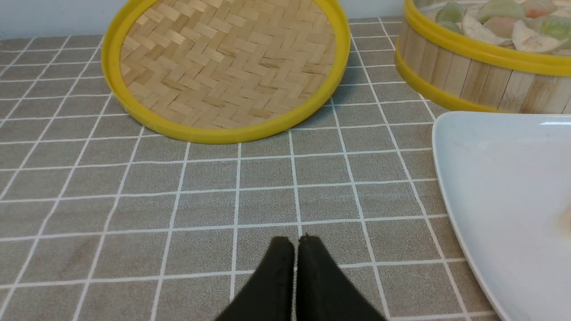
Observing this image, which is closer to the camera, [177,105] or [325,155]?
[325,155]

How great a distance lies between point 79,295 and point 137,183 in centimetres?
10.1

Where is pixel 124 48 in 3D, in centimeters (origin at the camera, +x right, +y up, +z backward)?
(-17.1, 12.3, -42.6)

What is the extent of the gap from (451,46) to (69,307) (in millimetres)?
368

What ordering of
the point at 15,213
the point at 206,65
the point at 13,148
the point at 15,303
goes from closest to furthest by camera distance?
the point at 15,303
the point at 15,213
the point at 13,148
the point at 206,65

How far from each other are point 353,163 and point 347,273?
11.2 centimetres

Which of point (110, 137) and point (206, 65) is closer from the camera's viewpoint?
point (110, 137)

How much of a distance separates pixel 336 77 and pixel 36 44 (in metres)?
0.400

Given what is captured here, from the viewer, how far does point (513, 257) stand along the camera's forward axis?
0.268 m

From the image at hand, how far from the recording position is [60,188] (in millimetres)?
325

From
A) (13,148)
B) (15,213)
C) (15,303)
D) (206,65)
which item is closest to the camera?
(15,303)

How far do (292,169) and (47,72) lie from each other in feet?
1.077

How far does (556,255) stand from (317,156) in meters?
0.188

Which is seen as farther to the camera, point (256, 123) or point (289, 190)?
point (256, 123)

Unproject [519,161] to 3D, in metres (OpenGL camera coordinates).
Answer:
(0.194, 0.003, -0.338)

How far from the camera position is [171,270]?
267mm

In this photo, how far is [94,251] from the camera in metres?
0.279

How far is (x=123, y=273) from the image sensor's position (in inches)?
10.46

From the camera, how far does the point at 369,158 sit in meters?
0.352

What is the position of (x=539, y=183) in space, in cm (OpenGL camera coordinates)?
(20.0, -1.4, -32.0)

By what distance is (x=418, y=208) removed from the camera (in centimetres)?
30.7

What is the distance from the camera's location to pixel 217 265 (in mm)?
269

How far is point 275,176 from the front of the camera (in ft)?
1.095
